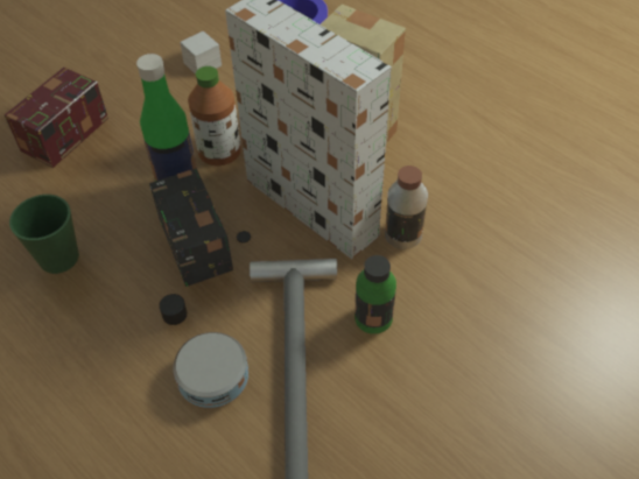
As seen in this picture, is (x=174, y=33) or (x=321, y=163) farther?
(x=174, y=33)

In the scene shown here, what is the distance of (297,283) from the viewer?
982 mm

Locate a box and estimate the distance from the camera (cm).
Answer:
(191, 226), 97.7 cm

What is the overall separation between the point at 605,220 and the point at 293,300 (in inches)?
17.58

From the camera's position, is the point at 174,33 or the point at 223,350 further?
the point at 174,33

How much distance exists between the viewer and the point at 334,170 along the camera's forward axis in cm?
93.2

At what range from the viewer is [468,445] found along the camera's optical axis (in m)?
0.873

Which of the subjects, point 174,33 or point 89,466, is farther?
point 174,33

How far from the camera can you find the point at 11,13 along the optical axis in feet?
4.523

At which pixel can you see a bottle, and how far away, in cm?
(163, 122), 97.9 cm

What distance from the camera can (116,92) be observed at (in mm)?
1245

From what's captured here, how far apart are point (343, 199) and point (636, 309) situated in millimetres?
392

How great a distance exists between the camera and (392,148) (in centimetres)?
115.9

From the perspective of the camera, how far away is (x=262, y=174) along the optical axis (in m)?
1.074

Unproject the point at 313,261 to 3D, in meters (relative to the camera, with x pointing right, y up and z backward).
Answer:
(-0.008, -0.028, -1.001)

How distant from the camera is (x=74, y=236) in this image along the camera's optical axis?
1.006m

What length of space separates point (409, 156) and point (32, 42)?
2.231 feet

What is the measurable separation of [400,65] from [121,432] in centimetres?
59.8

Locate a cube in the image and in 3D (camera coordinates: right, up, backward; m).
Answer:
(201, 51), at (-0.187, 0.296, -1.234)

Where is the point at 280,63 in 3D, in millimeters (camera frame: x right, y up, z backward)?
(-44, 198, -877)
